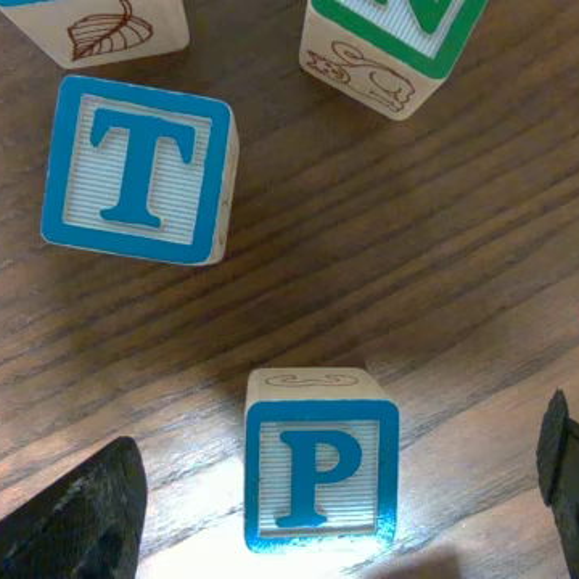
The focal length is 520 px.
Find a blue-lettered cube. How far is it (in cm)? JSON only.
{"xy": [142, 158], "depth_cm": 9.1}
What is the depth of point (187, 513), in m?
0.126
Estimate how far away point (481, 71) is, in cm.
13.0
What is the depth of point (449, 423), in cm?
13.3
